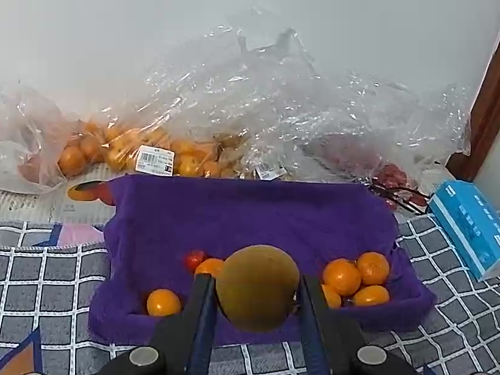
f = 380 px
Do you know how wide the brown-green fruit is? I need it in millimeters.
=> 25
